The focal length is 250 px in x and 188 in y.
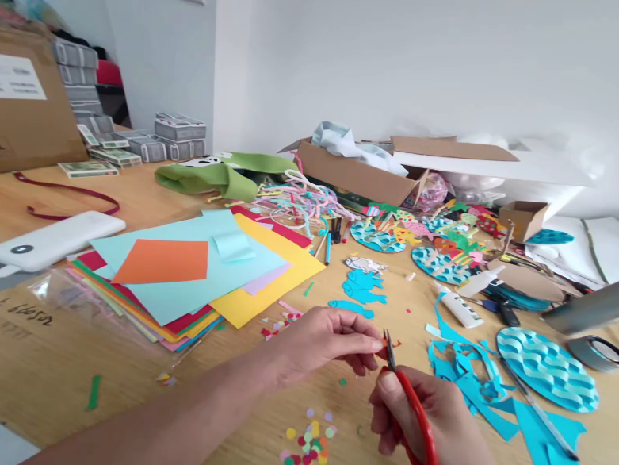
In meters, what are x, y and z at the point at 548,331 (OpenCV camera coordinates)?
(0.464, 0.255, 0.470)

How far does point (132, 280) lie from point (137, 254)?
2.52 inches

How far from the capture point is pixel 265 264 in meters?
0.420

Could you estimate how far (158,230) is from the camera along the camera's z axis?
1.463ft

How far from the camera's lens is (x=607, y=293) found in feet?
1.388

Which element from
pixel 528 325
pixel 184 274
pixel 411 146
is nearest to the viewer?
pixel 184 274

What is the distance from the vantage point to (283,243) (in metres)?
0.479

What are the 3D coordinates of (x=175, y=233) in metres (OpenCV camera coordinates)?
(-0.238, 0.002, 0.445)

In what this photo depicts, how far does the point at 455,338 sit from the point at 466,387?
0.292 feet

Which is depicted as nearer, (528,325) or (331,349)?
(331,349)

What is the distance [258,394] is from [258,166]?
579 mm

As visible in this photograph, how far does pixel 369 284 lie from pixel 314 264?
4.49 inches

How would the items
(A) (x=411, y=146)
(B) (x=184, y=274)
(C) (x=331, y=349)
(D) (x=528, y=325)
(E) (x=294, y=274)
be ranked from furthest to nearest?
(A) (x=411, y=146)
(D) (x=528, y=325)
(E) (x=294, y=274)
(B) (x=184, y=274)
(C) (x=331, y=349)

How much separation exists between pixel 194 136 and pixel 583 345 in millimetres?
1082

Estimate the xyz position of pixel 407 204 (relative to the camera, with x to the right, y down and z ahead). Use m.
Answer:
(0.309, -0.118, 0.771)

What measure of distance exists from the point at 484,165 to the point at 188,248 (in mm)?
783

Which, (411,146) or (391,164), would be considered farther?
(411,146)

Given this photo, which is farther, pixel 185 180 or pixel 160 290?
pixel 185 180

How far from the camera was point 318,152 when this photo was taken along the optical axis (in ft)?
2.023

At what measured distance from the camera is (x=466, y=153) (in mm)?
720

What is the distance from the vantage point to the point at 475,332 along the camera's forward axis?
16.38 inches

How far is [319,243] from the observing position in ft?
1.713

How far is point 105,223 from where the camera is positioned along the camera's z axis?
0.427m
